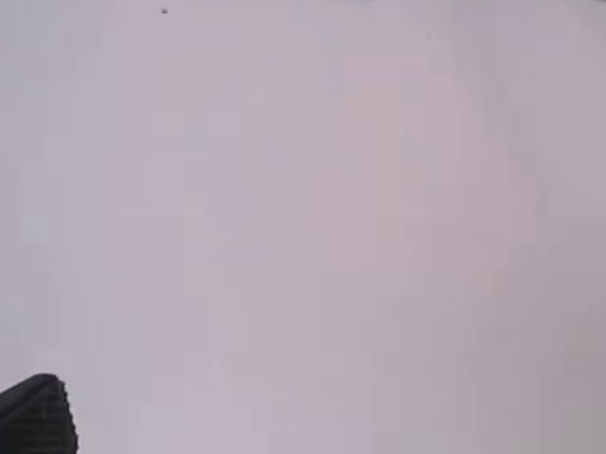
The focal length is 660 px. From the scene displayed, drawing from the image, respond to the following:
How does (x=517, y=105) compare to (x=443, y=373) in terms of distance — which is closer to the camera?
(x=443, y=373)

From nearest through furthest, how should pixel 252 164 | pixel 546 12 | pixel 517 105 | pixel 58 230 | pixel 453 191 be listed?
pixel 58 230
pixel 252 164
pixel 453 191
pixel 517 105
pixel 546 12

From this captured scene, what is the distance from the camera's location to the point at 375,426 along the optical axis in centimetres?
28.6

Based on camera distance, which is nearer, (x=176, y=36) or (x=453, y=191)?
(x=176, y=36)

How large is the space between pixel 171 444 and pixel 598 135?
1.271 ft

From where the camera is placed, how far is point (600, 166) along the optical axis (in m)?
0.464

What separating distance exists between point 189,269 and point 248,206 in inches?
1.61

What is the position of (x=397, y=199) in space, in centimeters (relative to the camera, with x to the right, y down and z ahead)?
(5.0, -1.4, 34.2)

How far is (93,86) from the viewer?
0.910 feet

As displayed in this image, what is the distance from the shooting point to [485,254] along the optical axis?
36.2 cm

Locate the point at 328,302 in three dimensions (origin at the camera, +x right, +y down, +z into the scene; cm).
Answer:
(1.2, 3.3, 29.7)

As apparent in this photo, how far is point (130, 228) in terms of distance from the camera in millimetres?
263

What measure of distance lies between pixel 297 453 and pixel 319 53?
0.663 feet

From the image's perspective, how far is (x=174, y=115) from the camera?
29.2cm

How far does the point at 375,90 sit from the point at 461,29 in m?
0.112

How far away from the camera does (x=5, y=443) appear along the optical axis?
0.087 meters

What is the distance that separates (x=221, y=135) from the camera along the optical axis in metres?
0.301

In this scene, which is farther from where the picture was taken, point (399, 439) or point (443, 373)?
point (443, 373)

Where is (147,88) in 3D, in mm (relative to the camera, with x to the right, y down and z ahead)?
(-66, -60, 290)

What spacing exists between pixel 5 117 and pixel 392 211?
0.179 meters

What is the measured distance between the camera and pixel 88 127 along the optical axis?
10.60 inches

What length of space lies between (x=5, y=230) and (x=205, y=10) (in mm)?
144

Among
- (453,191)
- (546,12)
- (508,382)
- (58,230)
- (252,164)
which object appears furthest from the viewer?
(546,12)
